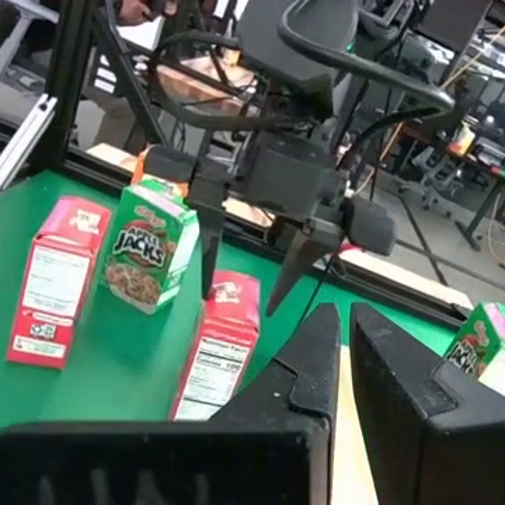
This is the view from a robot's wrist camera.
- how big is the red box at (x=66, y=244) lengthwise
Give it in centimeters. Round it.
- ~14 cm.
- Which one is farther, camera-wise: the green cereal box at (x=494, y=351) or the red box at (x=66, y=244)?
- The green cereal box.
